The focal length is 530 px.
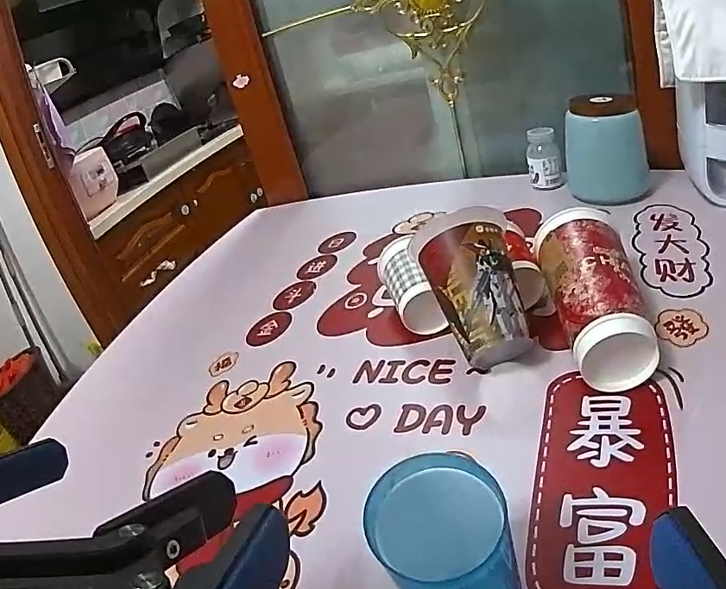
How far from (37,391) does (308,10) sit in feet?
4.124

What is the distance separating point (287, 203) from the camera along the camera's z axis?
40.65 inches

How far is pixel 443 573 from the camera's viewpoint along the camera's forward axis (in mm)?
192

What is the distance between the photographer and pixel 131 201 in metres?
1.617

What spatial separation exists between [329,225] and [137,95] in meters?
1.990

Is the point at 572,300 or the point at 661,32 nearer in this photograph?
the point at 572,300

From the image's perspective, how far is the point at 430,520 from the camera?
22.2 centimetres

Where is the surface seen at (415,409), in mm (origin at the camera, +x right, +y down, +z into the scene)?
(42, 93, 424)

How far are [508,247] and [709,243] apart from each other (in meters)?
0.250

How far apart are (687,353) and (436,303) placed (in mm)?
229

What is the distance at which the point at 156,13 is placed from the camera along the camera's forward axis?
2.289 meters

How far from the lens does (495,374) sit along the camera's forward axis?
0.431m

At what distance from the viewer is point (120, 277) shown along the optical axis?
157.2 centimetres

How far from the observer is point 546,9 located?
703 mm

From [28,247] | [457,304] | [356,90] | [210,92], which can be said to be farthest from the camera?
[210,92]

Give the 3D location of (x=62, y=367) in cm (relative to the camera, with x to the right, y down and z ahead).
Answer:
(-104.1, 20.1, 159.5)

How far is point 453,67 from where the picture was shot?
80.8 cm

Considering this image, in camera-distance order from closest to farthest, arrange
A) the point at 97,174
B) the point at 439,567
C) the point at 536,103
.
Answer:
the point at 439,567 < the point at 536,103 < the point at 97,174

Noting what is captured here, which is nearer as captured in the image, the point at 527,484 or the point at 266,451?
the point at 527,484

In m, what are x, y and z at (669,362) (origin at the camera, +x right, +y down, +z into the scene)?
(0.246, 0.050, 0.375)

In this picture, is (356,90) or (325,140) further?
(325,140)

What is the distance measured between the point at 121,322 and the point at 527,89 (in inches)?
50.67

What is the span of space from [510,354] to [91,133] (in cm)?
223.1
